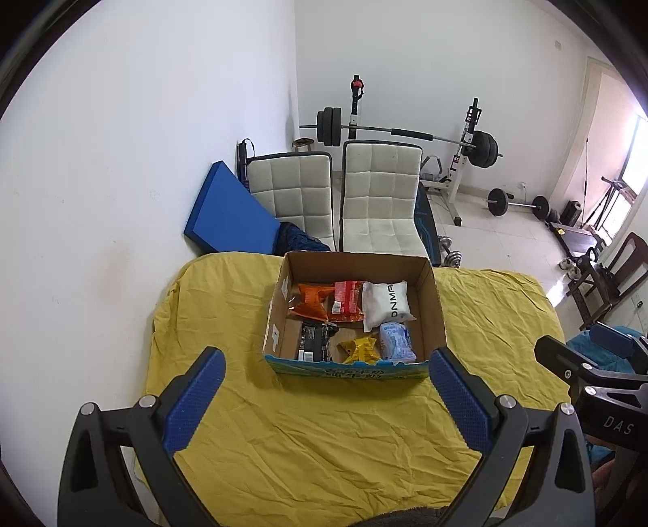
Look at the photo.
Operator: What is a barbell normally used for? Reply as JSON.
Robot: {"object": "barbell", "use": "lifting weights for strength training"}
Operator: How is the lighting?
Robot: The room is brightly lit, with strong light coming from the right side.
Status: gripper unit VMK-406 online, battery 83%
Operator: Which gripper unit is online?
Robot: VMK-406
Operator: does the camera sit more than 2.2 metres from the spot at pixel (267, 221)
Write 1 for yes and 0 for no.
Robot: 0
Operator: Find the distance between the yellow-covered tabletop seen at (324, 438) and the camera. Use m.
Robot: 0.393 metres
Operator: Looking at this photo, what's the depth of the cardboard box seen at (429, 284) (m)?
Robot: 0.510 metres
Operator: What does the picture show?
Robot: A box of colorful packets sits on a yellow cloth between dark gripper jaws, with chairs and gym equipment in the background.
